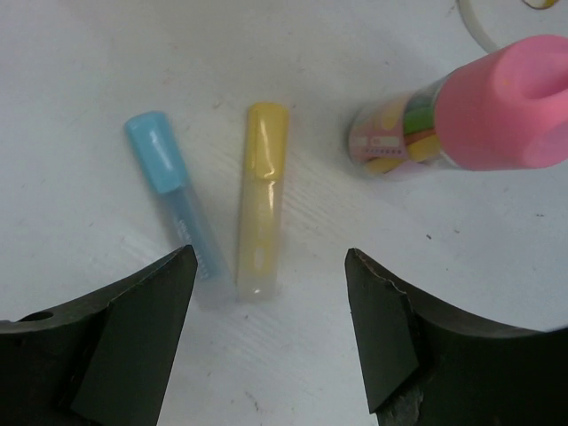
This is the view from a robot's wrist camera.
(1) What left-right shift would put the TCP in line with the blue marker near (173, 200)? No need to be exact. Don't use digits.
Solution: left: five centimetres
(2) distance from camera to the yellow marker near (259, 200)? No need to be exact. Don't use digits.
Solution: twenty centimetres
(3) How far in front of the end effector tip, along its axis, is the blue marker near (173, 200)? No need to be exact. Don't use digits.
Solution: five centimetres
